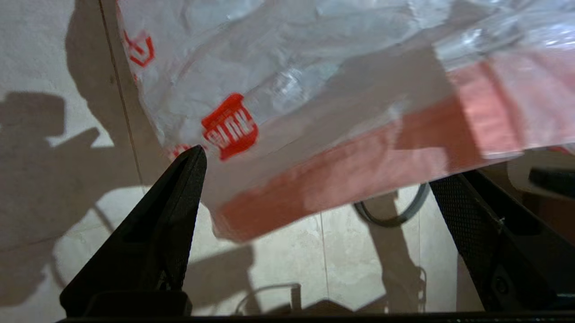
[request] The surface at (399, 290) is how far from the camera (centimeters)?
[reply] 76.3 cm
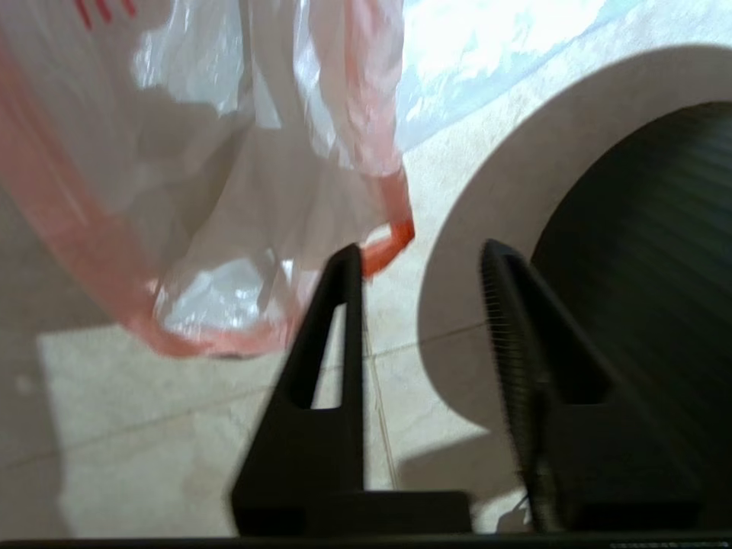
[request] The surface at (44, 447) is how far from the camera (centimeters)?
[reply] 29.2 cm
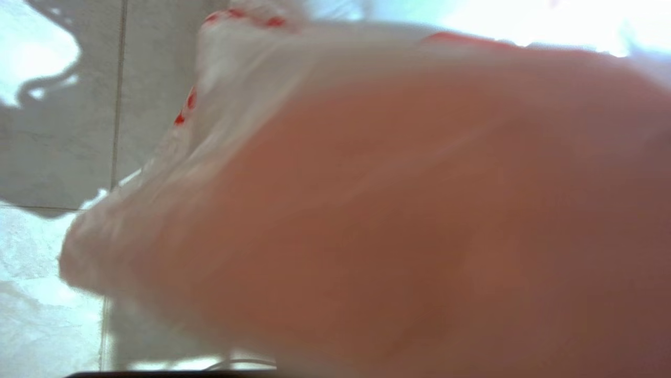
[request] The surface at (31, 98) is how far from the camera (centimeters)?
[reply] 28.3 cm
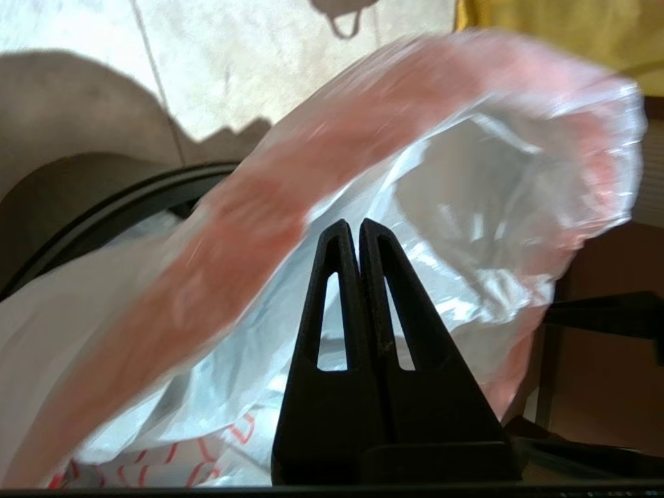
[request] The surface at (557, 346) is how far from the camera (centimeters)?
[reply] 117.4 cm
